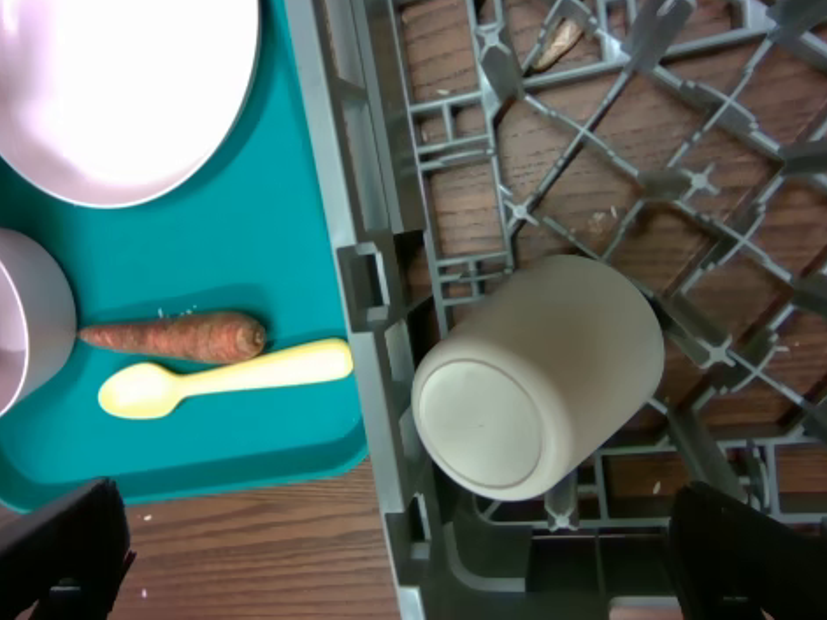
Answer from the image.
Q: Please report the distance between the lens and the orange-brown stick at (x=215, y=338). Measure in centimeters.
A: Roughly 29.4 cm from the viewpoint.
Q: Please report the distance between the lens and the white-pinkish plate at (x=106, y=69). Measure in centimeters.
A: About 30.6 cm.
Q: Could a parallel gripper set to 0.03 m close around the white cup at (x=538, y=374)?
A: Nope
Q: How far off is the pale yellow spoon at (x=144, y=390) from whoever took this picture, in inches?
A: Close to 12.8 in.
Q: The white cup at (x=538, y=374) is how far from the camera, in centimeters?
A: Somewhere near 16.3 cm.
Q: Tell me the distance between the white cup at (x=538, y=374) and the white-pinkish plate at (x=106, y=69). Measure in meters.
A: Looks like 0.284 m.
